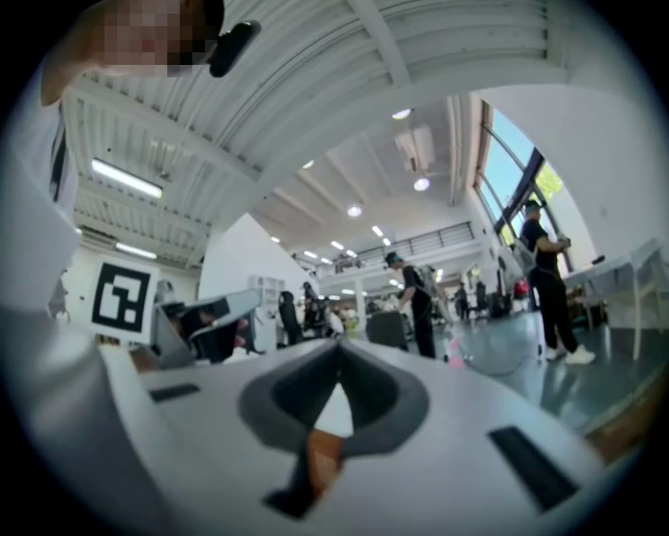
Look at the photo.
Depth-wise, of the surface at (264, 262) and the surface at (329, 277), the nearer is the surface at (264, 262).
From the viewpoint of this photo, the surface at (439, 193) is five hundred sixty-four centimetres away.
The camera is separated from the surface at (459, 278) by five hundred sixty-eight centimetres.
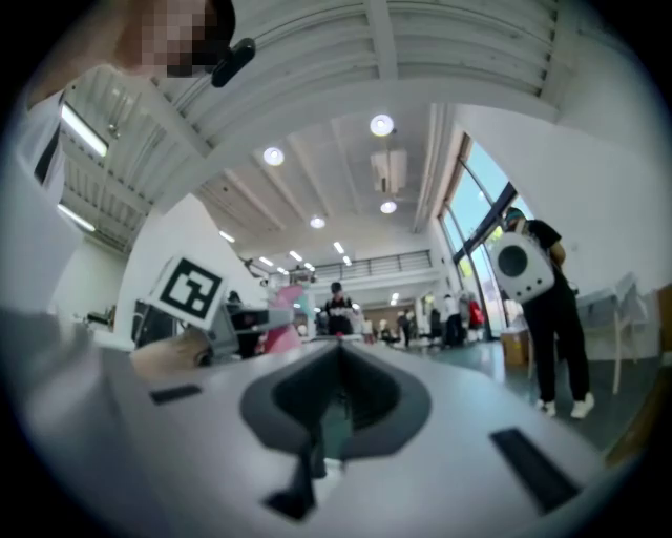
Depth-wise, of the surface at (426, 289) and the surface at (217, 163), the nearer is the surface at (217, 163).
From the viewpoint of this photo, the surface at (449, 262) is four hundred fifty-seven centimetres away.
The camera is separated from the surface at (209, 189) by four hundred eighty-three centimetres.
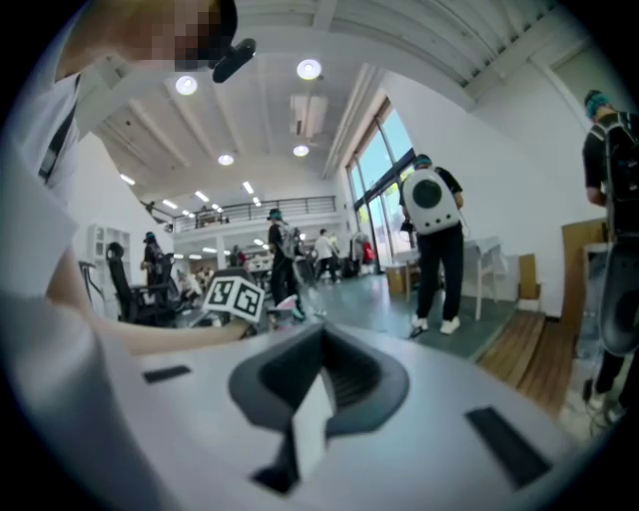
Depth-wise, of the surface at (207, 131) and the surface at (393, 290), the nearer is the surface at (393, 290).
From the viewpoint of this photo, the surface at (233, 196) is five hundred forty-five centimetres away.
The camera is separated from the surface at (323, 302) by two hundred sixty-one centimetres.
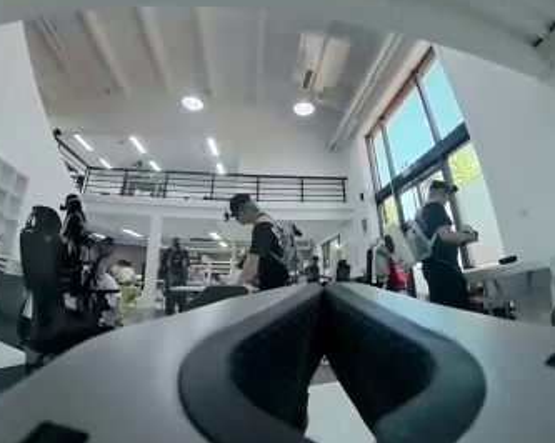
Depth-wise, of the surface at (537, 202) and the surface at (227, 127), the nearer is the surface at (537, 202).
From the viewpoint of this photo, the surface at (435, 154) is three hundred fifty-one centimetres away.
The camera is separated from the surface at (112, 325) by three hundred ninety-one centimetres.
